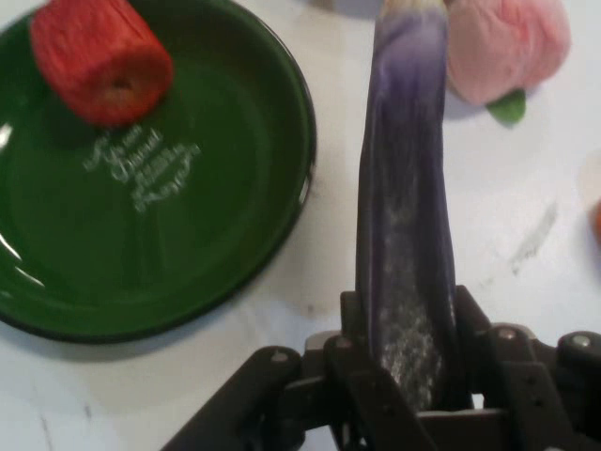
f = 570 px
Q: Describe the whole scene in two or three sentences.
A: A round green plate with white lettering sits on a scuffed white surface, with a red, blocky object resting on it. To the right, a dark gripper holds a long purple eggplant. A pink, rounded object with a bit of green lies near the top, and part of something reddish shows at the right edge.
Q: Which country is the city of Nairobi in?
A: Nairobi is in Kenya.
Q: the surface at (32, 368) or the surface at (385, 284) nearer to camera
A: I'd say the surface at (385, 284).
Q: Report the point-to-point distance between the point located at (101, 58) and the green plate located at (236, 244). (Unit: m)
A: ~0.125 m
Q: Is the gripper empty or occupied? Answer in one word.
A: Occupied
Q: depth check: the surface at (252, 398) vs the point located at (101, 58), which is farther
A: That's the point located at (101, 58).
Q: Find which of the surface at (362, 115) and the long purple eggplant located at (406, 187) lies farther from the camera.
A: It would be the surface at (362, 115).
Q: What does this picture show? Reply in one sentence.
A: A black gripper is holding a long purple eggplant above a white surface, next to a green plate with a red object on it.
